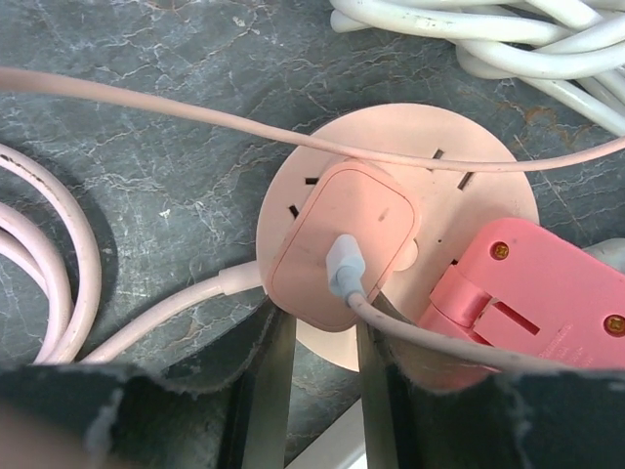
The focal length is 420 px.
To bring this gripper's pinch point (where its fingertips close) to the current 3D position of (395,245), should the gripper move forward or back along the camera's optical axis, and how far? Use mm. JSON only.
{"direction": "back", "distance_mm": 32}

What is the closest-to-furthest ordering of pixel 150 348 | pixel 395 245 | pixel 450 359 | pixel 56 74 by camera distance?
1. pixel 450 359
2. pixel 395 245
3. pixel 56 74
4. pixel 150 348

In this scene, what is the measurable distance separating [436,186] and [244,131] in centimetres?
7.7

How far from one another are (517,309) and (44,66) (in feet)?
0.585

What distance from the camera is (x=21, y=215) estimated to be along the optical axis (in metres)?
0.157

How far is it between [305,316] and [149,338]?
0.087 metres

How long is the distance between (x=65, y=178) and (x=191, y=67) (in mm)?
62

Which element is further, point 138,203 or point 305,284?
point 138,203

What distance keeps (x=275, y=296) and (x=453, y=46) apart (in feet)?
0.440

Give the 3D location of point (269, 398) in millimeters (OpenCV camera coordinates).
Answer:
(-8, 32, 84)

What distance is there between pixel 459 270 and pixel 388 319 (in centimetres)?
4.7

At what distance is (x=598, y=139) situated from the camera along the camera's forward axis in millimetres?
198

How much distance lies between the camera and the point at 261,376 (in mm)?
75

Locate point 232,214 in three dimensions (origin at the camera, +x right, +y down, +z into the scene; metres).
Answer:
(-0.032, -0.008, 0.173)

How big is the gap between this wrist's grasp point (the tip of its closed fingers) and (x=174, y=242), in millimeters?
65

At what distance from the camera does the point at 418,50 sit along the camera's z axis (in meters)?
0.175

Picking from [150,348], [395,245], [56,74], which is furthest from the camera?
[150,348]

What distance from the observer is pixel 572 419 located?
0.102 feet

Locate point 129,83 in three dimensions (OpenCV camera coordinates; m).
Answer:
(-0.067, -0.056, 0.158)

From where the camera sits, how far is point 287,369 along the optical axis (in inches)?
4.54

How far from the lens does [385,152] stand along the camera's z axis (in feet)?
0.441

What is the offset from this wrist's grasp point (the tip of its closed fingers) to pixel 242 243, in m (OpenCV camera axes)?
(-0.033, -0.015, 0.027)

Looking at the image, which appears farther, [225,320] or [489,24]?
[225,320]

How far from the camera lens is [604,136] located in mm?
198

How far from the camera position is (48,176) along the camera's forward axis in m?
0.157

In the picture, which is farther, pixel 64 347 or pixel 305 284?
pixel 64 347

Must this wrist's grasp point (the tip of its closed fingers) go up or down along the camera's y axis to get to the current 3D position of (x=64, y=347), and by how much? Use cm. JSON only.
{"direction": "down", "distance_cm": 2.4}
